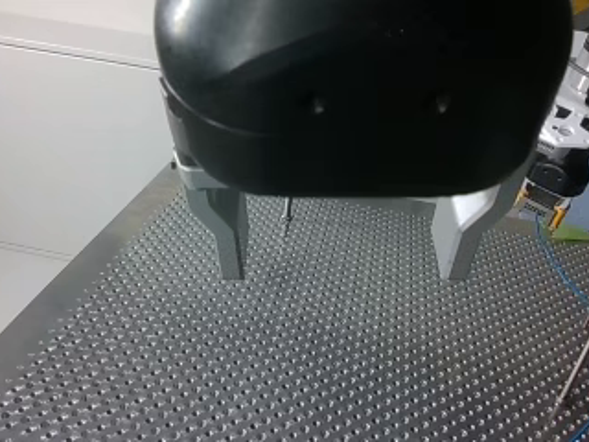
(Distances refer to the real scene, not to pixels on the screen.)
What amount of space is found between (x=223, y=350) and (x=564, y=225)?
69.8 centimetres

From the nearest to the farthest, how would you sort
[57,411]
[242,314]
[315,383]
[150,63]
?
[57,411], [315,383], [242,314], [150,63]

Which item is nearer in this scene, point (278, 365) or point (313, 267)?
point (278, 365)

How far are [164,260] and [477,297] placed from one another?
17.52 inches

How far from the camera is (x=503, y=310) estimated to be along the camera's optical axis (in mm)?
770

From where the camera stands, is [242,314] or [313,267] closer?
[242,314]

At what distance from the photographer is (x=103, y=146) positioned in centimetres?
166.6

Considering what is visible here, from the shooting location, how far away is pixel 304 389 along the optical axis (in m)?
0.602

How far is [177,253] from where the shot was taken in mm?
800

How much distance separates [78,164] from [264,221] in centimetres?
103.0

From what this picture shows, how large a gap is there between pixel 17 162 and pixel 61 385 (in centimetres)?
138.5

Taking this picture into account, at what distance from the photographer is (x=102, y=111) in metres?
1.610

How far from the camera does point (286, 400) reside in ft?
1.920

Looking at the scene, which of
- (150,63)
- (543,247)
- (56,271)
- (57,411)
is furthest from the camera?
(56,271)

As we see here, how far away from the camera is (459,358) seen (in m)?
0.674

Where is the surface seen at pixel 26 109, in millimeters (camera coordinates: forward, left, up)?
(1659, 780, 324)

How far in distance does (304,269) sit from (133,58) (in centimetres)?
100.0

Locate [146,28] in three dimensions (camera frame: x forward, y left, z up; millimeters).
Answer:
(1703, 442, 574)

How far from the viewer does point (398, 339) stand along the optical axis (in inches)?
27.20

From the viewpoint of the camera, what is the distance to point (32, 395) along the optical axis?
21.88 inches

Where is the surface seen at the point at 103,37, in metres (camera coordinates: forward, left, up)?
(1.655, 0.552, 0.531)

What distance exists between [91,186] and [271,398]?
4.414 feet

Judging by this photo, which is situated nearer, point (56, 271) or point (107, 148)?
point (107, 148)
